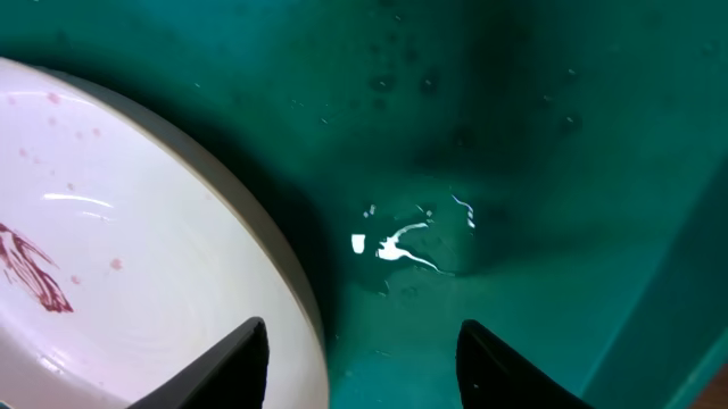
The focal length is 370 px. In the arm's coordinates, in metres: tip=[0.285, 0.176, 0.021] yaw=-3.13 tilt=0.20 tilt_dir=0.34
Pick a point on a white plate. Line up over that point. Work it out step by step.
White plate: pixel (148, 257)
Spot straight below the gripper: (375, 279)
Gap right in the image ~ -0.076 m
Gap up in the image ~ 0.000 m
Image right, in the arm's axes = (cos(yaw), sin(yaw)) = (cos(-3.13), sin(-3.13)) = (-1.000, -0.012)
Image up, in the arm's axes = (-sin(yaw), cos(yaw)) = (0.012, -1.000)
Move = gap right * image right + gap up * image up = -0.076 * (-1.000, -0.012) + 0.000 * (0.012, -1.000) = (0.076, 0.001) m
Goal = tip + move = (0.285, 0.176) + (0.076, 0.001) = (0.361, 0.177) m
Distance to move = sqrt(0.076**2 + 0.001**2) = 0.076 m
Lined up before the move (within 0.02 m)? 0.076 >= 0.02, so no
